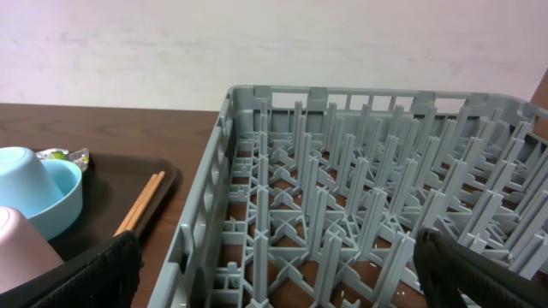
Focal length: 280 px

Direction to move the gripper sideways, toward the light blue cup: left.
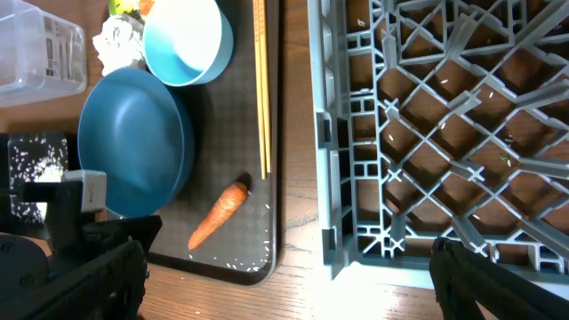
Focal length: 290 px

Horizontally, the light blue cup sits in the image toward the left.
